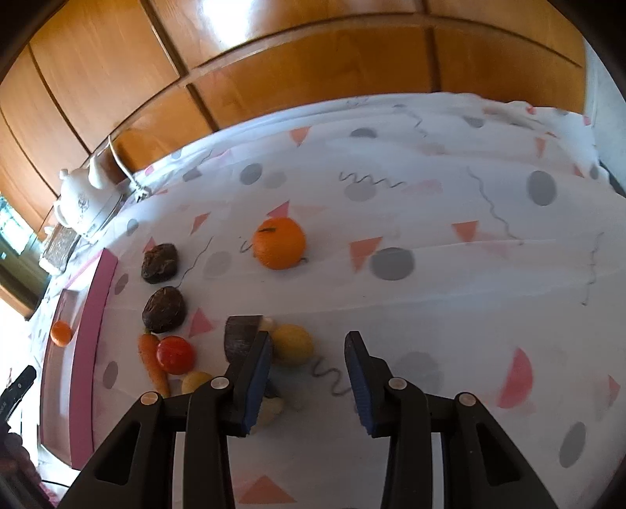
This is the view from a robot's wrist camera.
**To move the view from the fruit located at column 175, row 354 over to the orange located at column 279, row 242, should the frame pan left or right?
1) left 2) right**
2) right

**If sunlight bounced off a mirror at the orange located at column 279, row 242 and landed on the fruit located at column 175, row 354, which way in the frame would the reflected light travel, left or right?
1) left 2) right**
1) left

